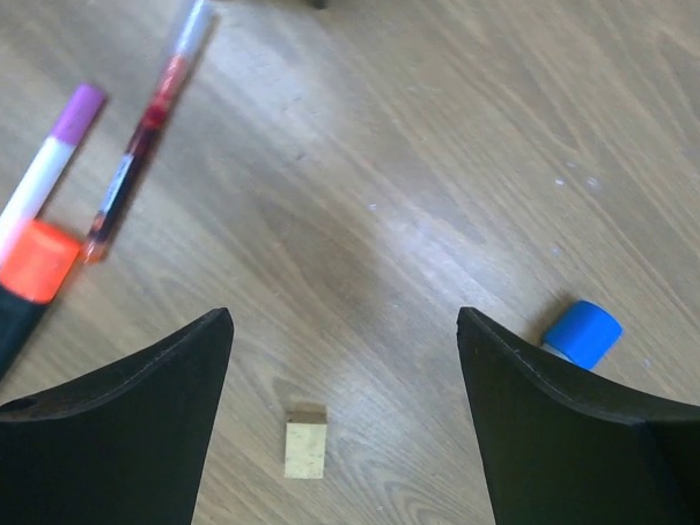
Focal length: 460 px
Judging by eye, the spot at 192,12 is 8.8 in from the camera.
Of the spot at 478,497 and the spot at 66,73, the lower depth value goes to the spot at 66,73.
Measured from the camera, the spot at 271,35 is 8.9 in away.
Going straight from the spot at 478,497 to the spot at 205,80 covers 11.0 in.
Seen from the camera, the spot at 574,344 lies at a depth of 9.1 in.
The spot at 574,344 and the spot at 516,171 are 3.8 in apart.
Relative to the camera, the spot at 516,171 sits at a depth of 9.5 in.
